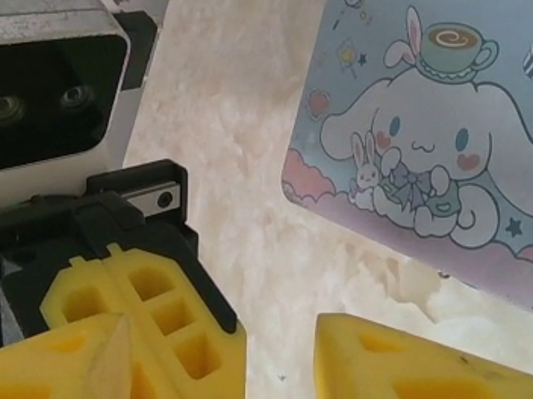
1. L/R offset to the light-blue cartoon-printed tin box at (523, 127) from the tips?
Right by 9.6 centimetres
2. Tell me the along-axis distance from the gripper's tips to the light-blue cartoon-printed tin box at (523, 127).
9.8 centimetres
